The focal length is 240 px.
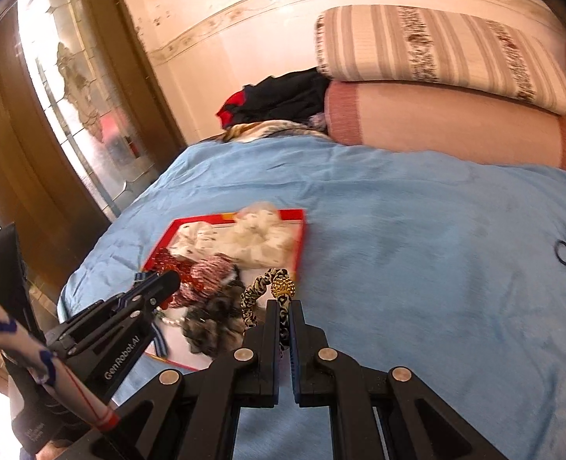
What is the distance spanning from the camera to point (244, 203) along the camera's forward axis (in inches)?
18.83

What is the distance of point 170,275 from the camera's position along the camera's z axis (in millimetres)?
179

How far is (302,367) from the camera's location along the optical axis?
0.075 m

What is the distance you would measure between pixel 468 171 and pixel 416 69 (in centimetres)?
25.2

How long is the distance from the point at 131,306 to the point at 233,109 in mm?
903

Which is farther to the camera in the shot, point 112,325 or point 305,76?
point 305,76

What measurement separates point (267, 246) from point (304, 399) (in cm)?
26.1

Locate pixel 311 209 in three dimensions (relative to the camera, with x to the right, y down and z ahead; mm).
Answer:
(49, -35, 415)

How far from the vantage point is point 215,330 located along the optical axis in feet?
0.735

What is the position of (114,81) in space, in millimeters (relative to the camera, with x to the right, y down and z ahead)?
(-768, -704, 738)

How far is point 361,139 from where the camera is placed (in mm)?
582

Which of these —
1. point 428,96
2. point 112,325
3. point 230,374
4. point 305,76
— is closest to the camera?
point 230,374

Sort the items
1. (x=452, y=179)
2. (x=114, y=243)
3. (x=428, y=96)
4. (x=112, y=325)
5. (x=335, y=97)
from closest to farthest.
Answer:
(x=112, y=325)
(x=452, y=179)
(x=428, y=96)
(x=114, y=243)
(x=335, y=97)

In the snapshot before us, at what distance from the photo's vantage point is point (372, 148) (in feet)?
1.823

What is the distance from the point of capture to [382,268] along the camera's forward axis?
0.954ft

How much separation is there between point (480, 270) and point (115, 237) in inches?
30.80

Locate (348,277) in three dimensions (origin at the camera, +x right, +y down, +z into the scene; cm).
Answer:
(8.4, 6.1, 29.6)

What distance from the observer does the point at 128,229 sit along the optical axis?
54.1cm

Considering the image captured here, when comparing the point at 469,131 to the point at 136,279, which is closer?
the point at 136,279

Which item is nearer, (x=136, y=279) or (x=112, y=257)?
(x=136, y=279)

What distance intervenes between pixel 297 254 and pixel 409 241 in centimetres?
16.4

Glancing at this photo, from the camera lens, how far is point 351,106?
0.557 m

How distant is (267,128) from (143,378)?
2.282 ft
